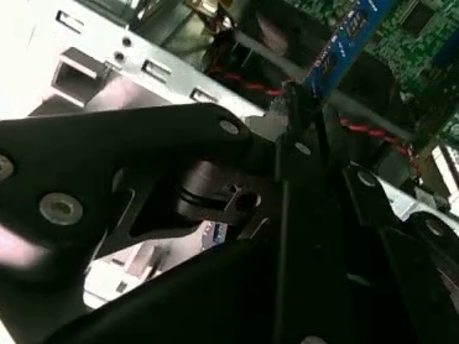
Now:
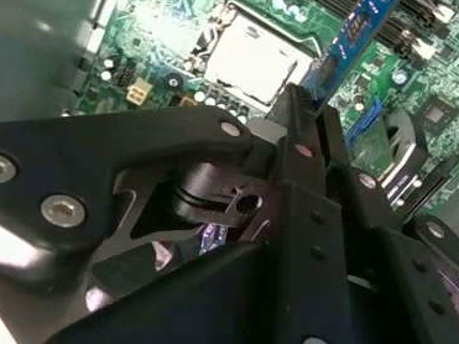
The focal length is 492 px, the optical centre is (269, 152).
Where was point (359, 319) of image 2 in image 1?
on the gripper
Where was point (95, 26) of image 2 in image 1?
out of view
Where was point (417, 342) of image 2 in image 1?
on the gripper
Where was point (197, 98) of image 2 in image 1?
out of view
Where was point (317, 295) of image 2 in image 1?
on the gripper
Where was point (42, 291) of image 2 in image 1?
on the gripper
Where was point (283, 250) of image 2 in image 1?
on the gripper
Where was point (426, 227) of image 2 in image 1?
on the gripper
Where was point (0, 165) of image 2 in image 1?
on the gripper
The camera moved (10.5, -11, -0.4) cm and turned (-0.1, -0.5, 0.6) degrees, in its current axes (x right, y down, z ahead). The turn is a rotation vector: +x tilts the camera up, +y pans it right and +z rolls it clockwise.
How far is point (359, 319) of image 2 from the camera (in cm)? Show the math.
Same point in image 1: it moves with the camera, so can't triangulate
Depth ~ 8.6 cm
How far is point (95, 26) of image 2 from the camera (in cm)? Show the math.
Same point in image 1: out of view, so can't triangulate
Depth ~ 30.1 cm
